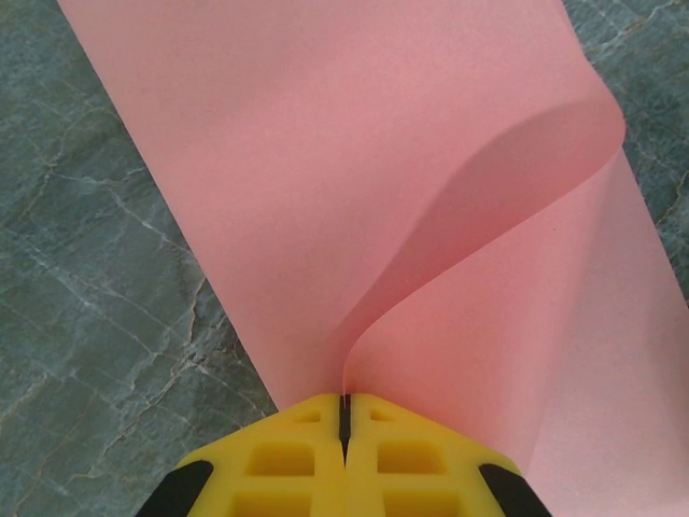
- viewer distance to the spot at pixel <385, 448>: 70 mm
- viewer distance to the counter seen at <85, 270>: 91 mm
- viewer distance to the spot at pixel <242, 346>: 94 mm
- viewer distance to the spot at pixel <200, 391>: 94 mm
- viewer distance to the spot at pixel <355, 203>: 90 mm
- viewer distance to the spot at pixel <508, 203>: 92 mm
